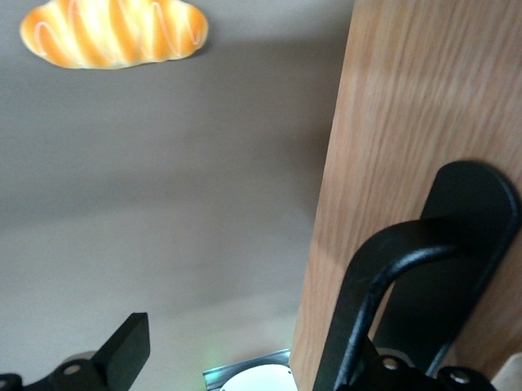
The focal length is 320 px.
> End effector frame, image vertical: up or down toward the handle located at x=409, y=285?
Up.
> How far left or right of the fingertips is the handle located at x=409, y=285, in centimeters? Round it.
Right 7 cm.
